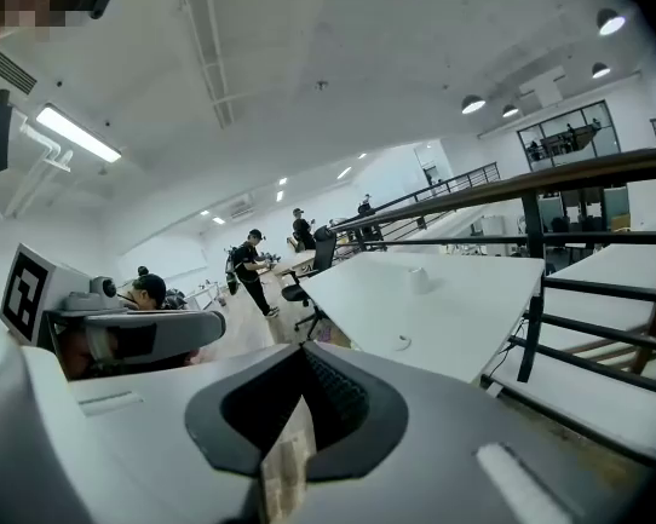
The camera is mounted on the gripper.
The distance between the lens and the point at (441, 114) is 368.1 cm.
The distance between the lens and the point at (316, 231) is 230.0 cm.
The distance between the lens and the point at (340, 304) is 79.9 cm.
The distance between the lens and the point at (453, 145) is 471.0 cm.
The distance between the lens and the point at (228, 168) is 258.2 cm.
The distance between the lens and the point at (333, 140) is 315.3 cm.
